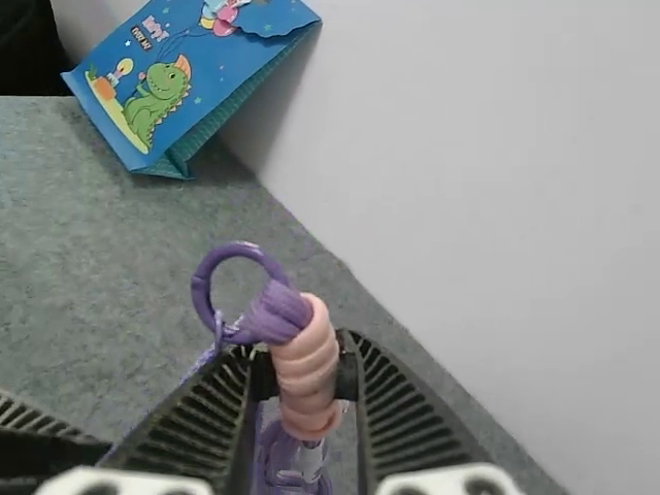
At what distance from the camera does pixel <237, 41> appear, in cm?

Approx. 52.5 cm

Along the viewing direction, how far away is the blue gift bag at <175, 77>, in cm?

Approx. 52.9 cm

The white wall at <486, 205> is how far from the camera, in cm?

Approx. 44.8 cm

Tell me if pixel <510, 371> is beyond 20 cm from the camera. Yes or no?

Yes

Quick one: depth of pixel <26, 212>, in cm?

Approx. 42.7 cm

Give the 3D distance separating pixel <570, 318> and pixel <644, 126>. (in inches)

Approx. 6.7 in

